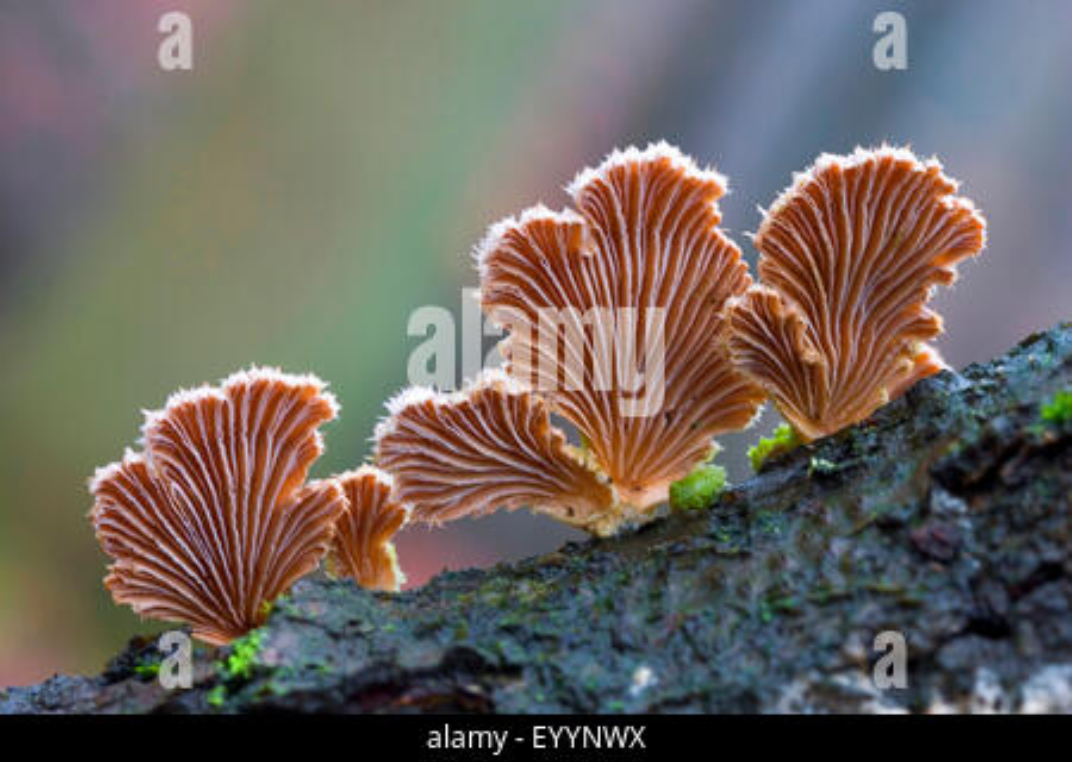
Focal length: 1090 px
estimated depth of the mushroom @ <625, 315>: 6.9 cm
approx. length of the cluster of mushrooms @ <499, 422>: 5.8 cm
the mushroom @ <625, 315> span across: 1.6 cm
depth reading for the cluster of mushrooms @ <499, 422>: 6.7 cm
